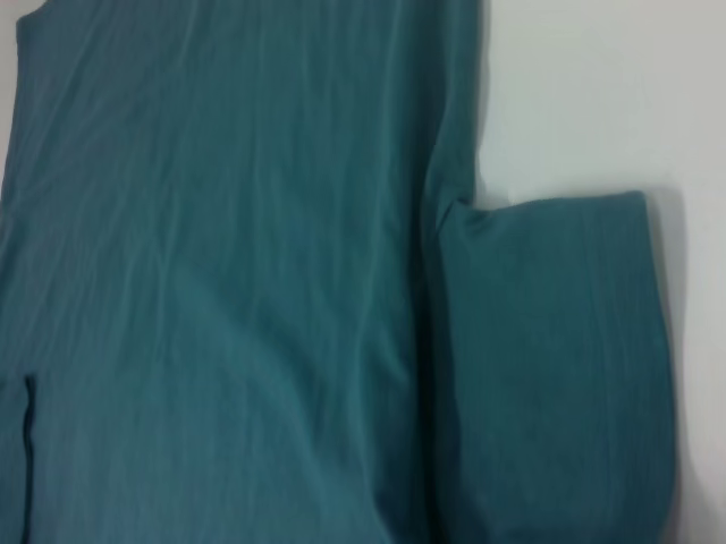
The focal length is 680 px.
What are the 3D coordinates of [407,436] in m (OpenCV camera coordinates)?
(0.014, 0.062, 0.261)

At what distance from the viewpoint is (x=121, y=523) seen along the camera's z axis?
15.23 inches

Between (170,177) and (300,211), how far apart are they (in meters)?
0.140

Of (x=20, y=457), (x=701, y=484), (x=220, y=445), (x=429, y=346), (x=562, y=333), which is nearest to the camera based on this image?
(x=701, y=484)

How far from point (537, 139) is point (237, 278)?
7.10 inches

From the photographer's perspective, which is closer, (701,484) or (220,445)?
(701,484)

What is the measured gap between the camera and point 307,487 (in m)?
0.298

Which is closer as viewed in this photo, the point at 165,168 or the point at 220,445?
the point at 220,445

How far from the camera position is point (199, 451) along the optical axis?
1.171ft

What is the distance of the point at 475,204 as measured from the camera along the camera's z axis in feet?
0.921

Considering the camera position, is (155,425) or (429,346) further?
(155,425)

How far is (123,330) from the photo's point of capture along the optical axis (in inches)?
17.31

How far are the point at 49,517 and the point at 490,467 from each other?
1.079 ft

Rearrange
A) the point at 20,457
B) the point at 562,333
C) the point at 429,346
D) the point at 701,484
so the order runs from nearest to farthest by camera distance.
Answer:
the point at 701,484 → the point at 562,333 → the point at 429,346 → the point at 20,457

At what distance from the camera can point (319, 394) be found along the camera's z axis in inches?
12.06

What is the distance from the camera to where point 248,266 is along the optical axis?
0.367m

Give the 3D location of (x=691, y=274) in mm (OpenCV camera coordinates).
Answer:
(100, 0, 217)

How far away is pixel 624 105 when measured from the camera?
0.246m

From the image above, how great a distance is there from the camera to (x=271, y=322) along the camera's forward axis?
1.124ft

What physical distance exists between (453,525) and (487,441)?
32 millimetres

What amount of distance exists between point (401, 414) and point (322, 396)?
52 mm

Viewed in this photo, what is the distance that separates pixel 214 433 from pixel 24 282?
11.84 inches

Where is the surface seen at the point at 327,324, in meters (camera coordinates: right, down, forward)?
(-0.020, 0.023, 0.314)
